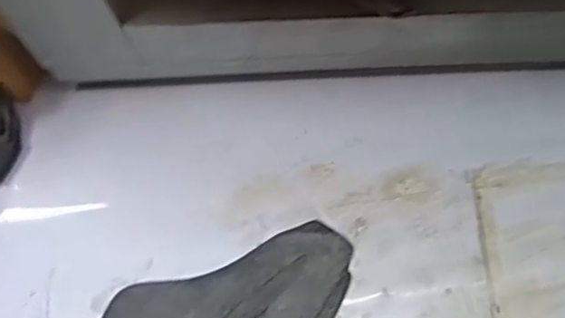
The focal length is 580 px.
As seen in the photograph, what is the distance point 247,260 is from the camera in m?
0.54

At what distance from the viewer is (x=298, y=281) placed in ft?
1.72

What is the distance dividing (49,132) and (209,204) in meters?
0.19

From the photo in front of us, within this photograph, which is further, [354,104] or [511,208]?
[354,104]

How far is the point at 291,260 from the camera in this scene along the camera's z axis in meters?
0.53

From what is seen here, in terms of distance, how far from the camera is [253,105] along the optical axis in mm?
653

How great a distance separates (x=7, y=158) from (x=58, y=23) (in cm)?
14.6

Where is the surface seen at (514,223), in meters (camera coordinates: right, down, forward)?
(0.221, 0.060, 0.517)

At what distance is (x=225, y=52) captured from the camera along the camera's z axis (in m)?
0.64

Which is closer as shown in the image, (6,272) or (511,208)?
(511,208)

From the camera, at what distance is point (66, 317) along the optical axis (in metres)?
0.56

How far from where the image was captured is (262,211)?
58.2cm

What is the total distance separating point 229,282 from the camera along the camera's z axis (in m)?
0.53

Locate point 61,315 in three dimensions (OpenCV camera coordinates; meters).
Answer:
(-0.184, 0.140, 0.560)

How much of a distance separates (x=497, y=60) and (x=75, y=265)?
45.5cm

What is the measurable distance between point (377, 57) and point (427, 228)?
0.20 metres

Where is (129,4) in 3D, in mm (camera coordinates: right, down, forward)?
(-131, -139, 616)

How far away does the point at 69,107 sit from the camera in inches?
27.48

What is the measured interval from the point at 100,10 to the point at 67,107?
134 millimetres

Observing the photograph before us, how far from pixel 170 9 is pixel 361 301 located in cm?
33.4
